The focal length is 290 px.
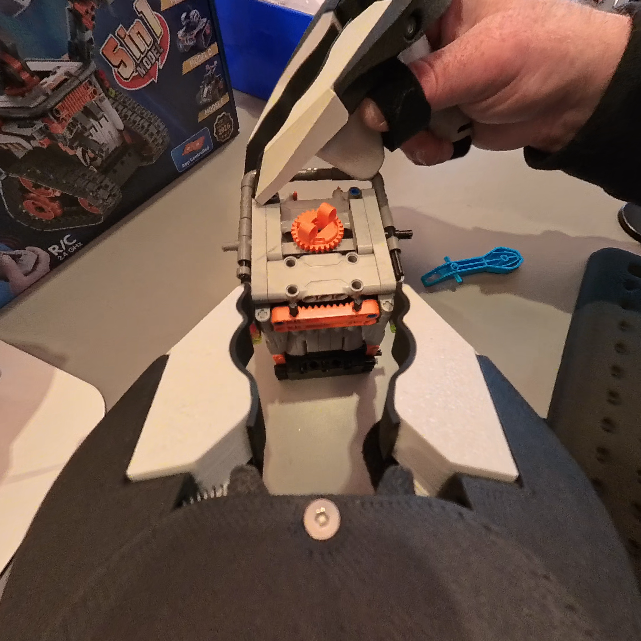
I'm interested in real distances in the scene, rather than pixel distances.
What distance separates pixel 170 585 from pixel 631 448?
0.274 m

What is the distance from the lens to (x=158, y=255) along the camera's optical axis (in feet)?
0.918

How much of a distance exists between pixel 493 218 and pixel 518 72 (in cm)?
18.1

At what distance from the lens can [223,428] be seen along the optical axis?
6.9 centimetres

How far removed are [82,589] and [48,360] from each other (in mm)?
262

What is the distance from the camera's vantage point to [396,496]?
0.052 m

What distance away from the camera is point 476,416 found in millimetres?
71

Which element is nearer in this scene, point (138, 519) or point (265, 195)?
point (138, 519)

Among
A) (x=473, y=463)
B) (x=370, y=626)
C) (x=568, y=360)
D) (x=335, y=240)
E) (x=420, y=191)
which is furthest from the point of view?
(x=420, y=191)

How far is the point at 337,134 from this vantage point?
150 mm

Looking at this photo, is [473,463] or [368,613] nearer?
[368,613]

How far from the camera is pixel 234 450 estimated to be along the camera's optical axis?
0.226 feet

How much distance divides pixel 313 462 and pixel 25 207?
0.291m

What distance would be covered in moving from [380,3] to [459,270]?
0.187 metres

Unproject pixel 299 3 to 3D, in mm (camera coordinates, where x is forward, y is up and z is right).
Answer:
(279, 309, -20)

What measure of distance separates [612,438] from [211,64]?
45.0 centimetres

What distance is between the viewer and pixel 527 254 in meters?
0.281

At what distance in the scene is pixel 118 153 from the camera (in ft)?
0.844

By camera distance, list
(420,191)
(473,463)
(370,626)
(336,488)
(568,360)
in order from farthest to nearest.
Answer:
(420,191), (568,360), (336,488), (473,463), (370,626)

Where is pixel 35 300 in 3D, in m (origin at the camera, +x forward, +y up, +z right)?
(0.259, 0.018, -0.249)

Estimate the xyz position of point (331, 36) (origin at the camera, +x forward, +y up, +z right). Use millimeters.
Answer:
(153, 151, 6)

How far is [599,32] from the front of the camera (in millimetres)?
137

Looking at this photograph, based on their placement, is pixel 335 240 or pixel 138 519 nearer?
pixel 138 519
